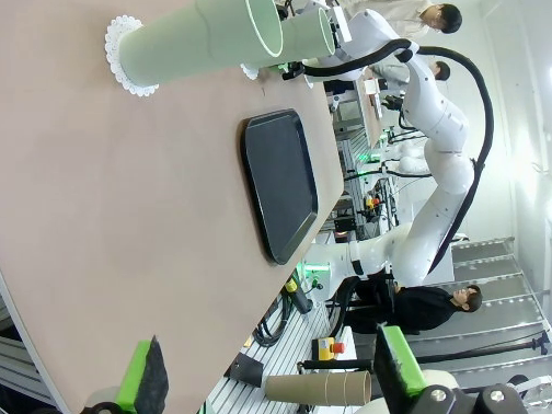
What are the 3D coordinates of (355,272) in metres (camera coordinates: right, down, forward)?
(0.251, 0.206, 1.231)

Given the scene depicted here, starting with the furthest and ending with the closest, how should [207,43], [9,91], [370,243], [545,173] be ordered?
1. [545,173]
2. [370,243]
3. [207,43]
4. [9,91]

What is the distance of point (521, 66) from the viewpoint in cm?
378.5

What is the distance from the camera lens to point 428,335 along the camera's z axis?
14.241ft

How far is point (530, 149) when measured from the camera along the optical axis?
4122 mm

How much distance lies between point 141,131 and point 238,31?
15.9 cm

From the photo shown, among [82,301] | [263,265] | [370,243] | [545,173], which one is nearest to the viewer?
[82,301]

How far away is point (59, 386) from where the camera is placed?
0.265 meters

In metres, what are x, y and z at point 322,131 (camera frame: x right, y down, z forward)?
(0.137, -0.220, 1.150)

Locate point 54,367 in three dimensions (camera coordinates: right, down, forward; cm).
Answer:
(-17.7, 12.8, 26.5)

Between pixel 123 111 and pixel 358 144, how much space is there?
2.848 m

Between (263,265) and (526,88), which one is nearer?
(263,265)

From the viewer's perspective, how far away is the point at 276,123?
0.789 metres

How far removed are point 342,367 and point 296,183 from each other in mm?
465

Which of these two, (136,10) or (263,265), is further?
(263,265)

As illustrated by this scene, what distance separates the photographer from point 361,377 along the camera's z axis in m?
0.849

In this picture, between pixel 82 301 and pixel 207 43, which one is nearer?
pixel 82 301

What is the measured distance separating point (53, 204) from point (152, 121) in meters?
0.174

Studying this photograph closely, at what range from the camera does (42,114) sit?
0.286 m

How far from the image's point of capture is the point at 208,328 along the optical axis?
483 millimetres

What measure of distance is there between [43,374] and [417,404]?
0.288 m

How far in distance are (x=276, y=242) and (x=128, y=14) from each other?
45.2 centimetres

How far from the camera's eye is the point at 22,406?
2.460 ft
